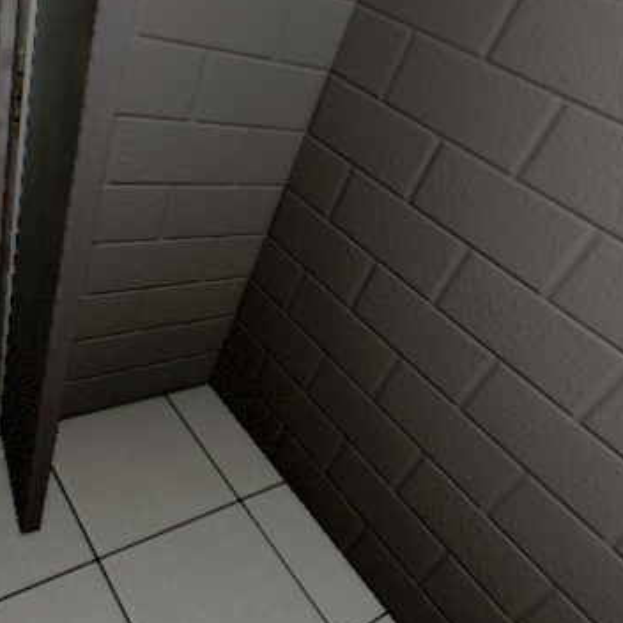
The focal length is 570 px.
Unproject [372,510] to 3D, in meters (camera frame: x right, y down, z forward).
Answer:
(0.17, 0.59, 1.67)

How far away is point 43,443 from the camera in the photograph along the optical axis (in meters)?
1.20

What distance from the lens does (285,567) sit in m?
1.65

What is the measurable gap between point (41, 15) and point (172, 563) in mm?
1347

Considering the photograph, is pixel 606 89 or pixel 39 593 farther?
pixel 39 593

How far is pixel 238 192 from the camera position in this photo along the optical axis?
1642mm

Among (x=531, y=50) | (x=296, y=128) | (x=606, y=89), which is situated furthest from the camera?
(x=296, y=128)

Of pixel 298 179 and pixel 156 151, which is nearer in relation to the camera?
pixel 156 151

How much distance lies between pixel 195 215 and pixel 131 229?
0.20 m

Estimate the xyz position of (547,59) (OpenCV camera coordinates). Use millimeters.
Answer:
(446, -487, 1234)

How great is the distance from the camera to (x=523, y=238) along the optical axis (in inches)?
51.2

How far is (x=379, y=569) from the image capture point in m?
1.68

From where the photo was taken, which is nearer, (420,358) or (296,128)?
(420,358)

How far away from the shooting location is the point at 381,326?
1.58 metres

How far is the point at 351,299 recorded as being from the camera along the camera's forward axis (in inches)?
64.4

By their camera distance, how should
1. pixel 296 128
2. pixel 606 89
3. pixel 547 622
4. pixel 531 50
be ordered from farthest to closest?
pixel 296 128 → pixel 547 622 → pixel 531 50 → pixel 606 89

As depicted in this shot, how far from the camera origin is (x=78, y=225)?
921 millimetres

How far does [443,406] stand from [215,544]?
766mm

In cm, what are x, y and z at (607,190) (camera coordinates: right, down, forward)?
(54, -22, 119)

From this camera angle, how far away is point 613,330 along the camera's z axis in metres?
1.20

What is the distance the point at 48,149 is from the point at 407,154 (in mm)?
852

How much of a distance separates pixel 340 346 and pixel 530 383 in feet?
1.75

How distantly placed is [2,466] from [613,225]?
1.61 m
